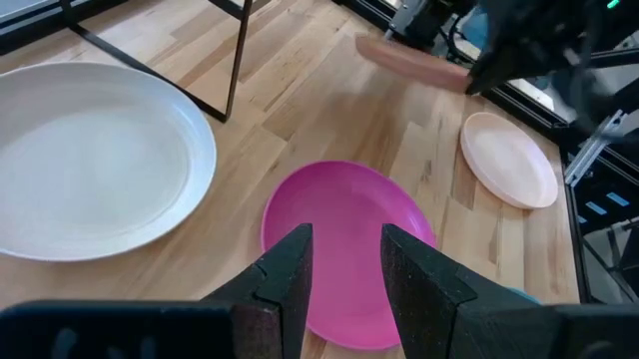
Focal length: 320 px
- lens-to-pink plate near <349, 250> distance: 14 inches
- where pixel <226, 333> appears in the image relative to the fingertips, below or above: below
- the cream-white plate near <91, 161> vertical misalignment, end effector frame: 1 inch down
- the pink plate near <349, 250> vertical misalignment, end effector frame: 5 inches down
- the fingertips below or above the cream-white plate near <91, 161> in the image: below
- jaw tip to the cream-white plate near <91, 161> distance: 11 inches
